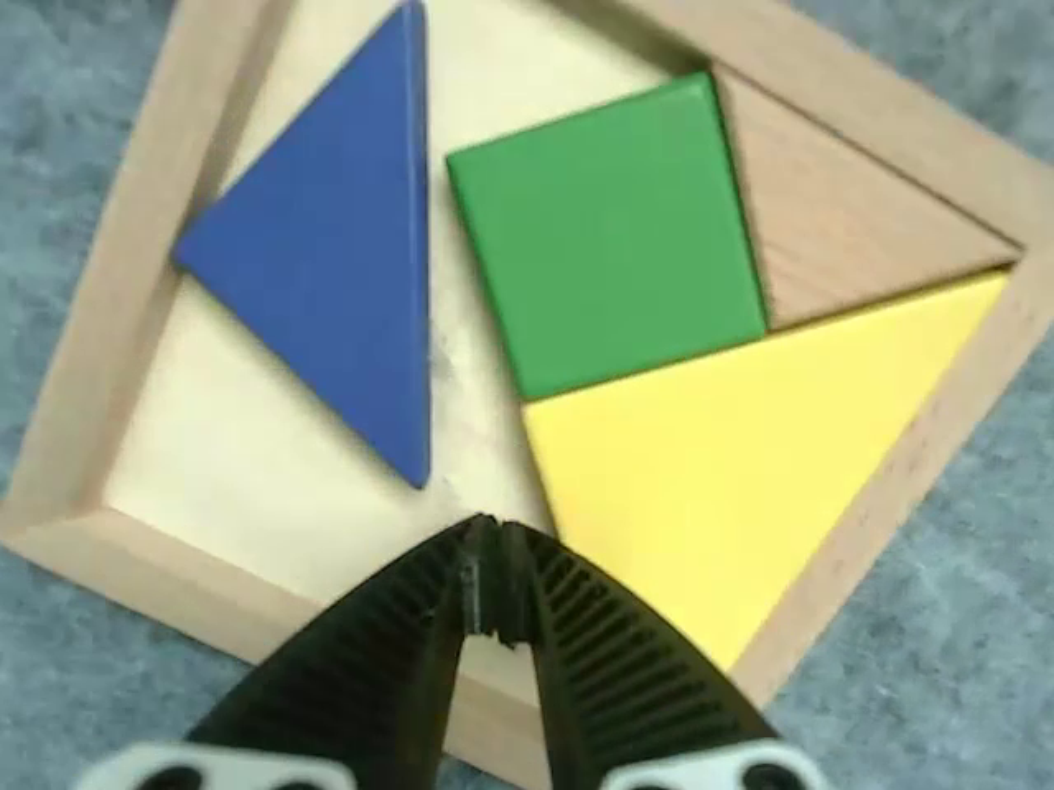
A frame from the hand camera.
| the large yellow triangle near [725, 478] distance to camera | 10.7 cm |
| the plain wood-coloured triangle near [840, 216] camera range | 9.9 cm |
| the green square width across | 3.6 cm |
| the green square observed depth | 9.9 cm |
